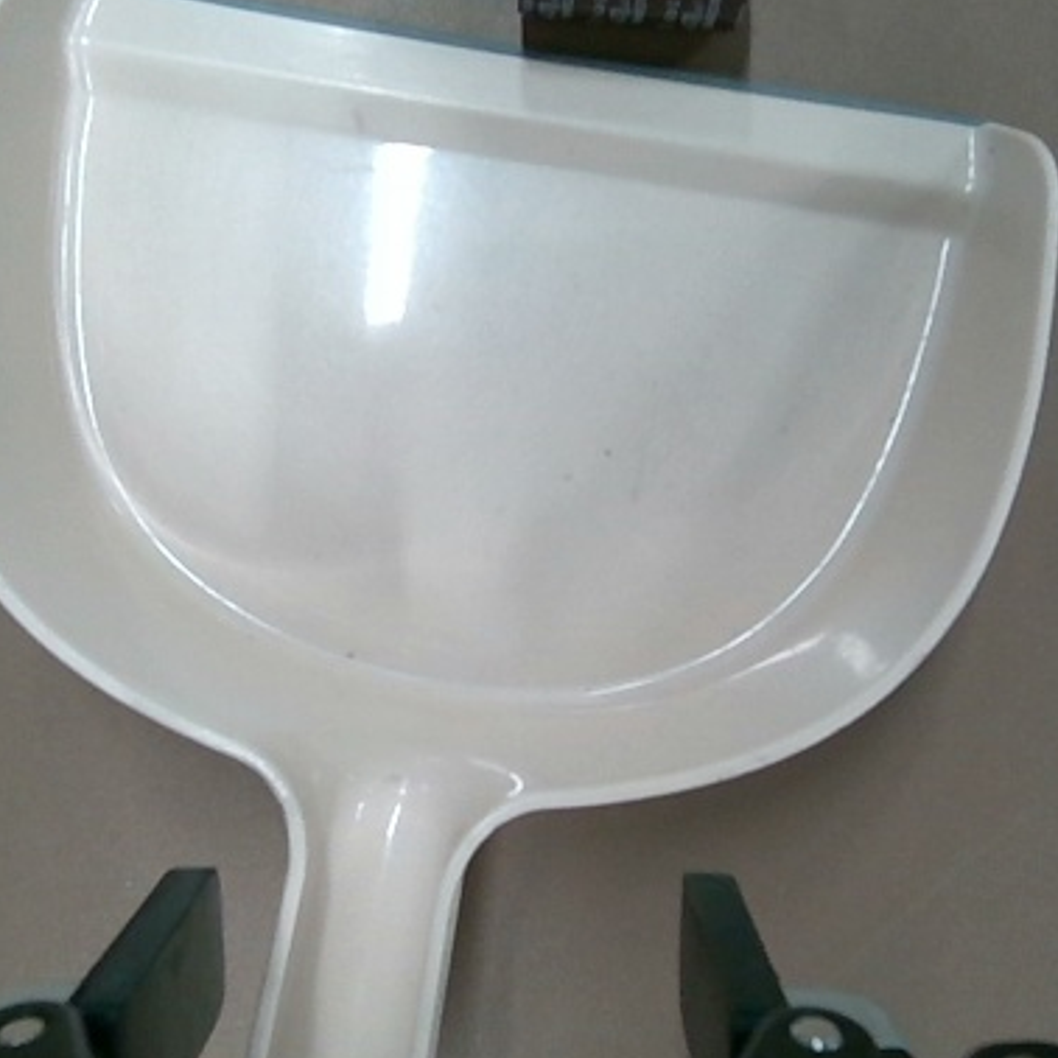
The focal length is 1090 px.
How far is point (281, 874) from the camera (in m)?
0.250
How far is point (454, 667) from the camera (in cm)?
24.4
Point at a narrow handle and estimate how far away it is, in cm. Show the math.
Location: (365, 983)
Edges: (271, 967), (440, 1009)
Size in pixels = √((440 - 271)² + (1009 - 967)²) = 174 px
Real size ≈ 2.9 cm
Depth = focal length × real size / size in pixels = 1090 × 2.9 / 174 = 18.2 cm
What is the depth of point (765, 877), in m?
0.250
